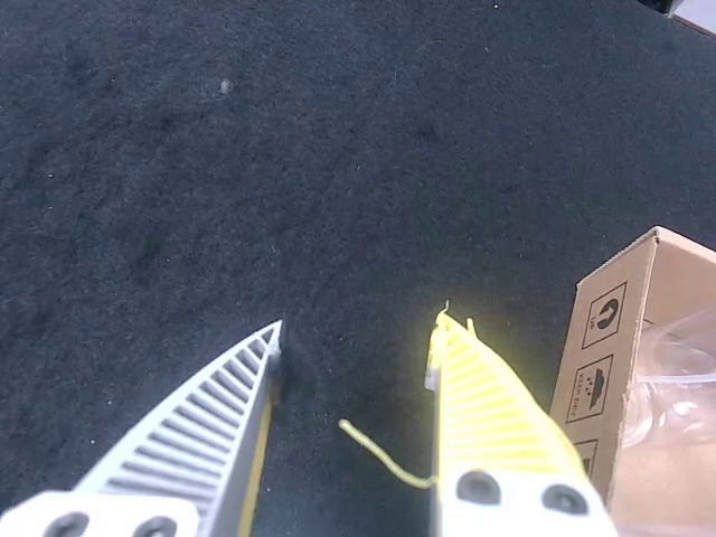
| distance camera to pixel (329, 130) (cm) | 24 |
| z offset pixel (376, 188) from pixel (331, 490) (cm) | 5 |
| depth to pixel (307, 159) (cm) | 24 |
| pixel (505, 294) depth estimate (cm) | 23 |
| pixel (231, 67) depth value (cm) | 25 |
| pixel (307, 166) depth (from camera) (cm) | 23 |
